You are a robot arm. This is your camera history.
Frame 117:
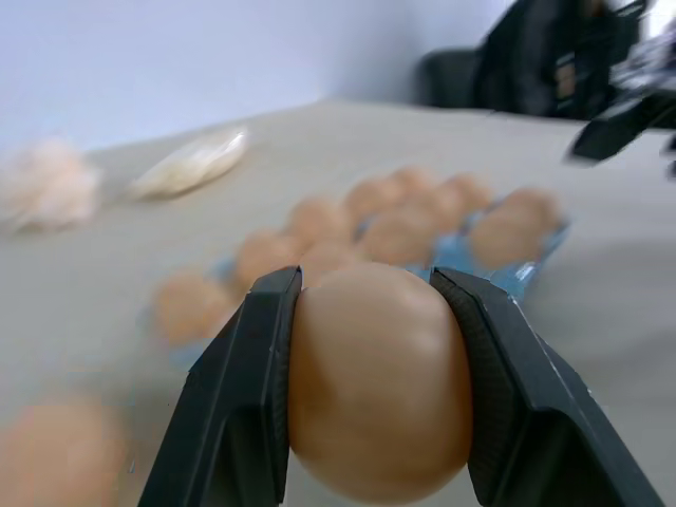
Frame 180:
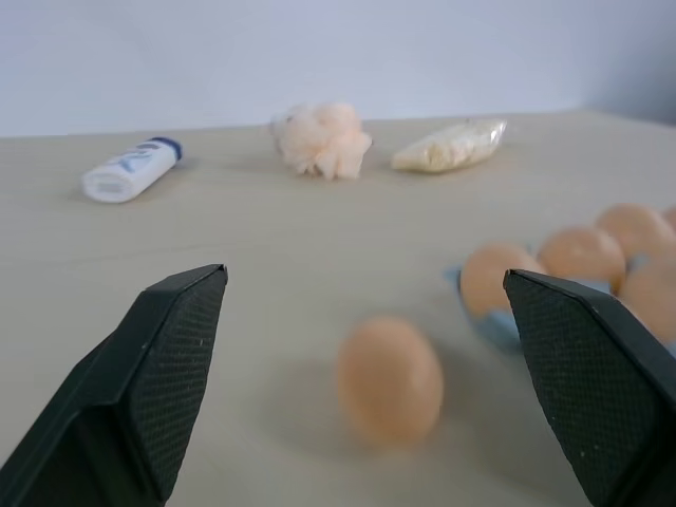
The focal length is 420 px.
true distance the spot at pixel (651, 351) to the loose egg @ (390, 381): 90 millimeters
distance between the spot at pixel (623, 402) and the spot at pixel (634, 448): 6 millimeters
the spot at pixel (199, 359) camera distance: 82 millimeters
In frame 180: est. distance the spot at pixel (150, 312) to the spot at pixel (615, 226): 244 millimeters
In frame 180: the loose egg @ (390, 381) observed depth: 142 millimeters
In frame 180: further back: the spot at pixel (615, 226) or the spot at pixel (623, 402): The spot at pixel (615, 226)
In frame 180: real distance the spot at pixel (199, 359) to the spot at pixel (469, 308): 145 millimeters
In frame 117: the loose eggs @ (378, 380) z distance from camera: 70 millimeters
